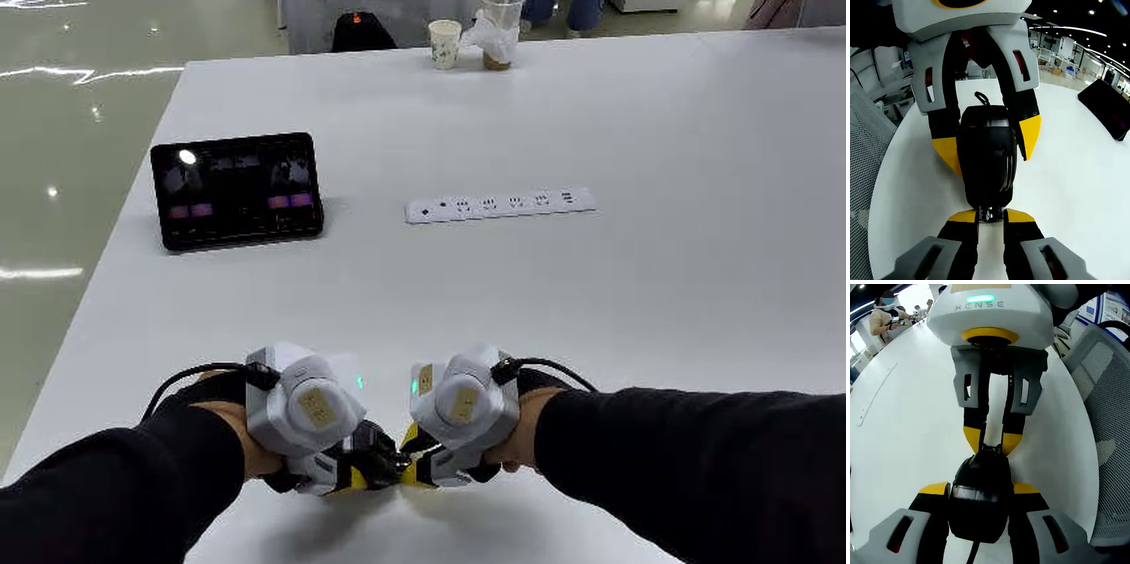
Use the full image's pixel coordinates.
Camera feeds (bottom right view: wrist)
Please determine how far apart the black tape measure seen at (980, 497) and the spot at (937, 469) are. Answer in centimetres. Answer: 11.9 centimetres
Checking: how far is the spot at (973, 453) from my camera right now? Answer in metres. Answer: 0.175 metres
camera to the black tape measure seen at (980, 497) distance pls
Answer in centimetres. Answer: 7.2 centimetres
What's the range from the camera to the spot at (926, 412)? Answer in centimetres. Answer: 21.7 centimetres
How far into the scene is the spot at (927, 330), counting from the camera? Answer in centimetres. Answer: 55.6 centimetres
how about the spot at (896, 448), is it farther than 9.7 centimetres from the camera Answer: yep
